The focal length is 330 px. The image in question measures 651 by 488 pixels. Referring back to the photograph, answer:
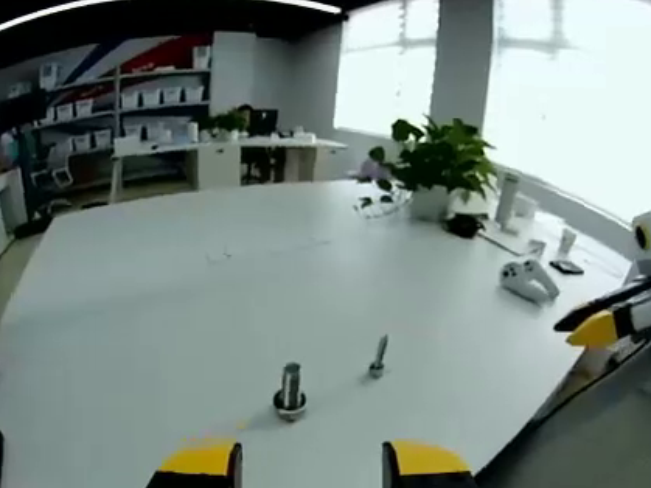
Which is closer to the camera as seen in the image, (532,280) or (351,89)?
(532,280)

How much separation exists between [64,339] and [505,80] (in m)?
3.13

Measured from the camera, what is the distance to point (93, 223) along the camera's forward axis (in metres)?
0.82

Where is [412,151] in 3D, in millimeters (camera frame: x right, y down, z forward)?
(287, -312, 1040)

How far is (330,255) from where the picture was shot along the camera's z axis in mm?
718

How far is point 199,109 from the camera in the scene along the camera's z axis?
4.62m

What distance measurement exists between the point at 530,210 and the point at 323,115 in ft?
12.45

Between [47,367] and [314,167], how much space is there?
3.36 metres

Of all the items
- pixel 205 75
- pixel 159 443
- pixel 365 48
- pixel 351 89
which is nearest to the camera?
pixel 159 443

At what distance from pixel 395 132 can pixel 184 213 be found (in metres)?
0.70

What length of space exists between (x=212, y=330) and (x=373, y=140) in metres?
3.79

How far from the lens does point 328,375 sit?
0.38 metres

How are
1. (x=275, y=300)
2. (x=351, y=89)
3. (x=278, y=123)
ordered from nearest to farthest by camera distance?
(x=275, y=300), (x=351, y=89), (x=278, y=123)

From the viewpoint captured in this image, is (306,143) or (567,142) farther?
(306,143)

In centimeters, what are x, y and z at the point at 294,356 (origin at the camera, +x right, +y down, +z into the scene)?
(-4.0, 14.5, 40.8)

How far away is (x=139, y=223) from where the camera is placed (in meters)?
0.83

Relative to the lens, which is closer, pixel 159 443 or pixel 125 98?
pixel 159 443

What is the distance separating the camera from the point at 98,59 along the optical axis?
148.74 inches

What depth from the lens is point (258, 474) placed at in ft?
0.80

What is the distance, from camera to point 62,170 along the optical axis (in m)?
3.24

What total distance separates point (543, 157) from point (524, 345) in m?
2.31

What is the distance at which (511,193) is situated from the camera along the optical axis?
1131 millimetres

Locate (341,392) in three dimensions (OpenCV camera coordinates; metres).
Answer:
(0.020, 0.173, 0.358)
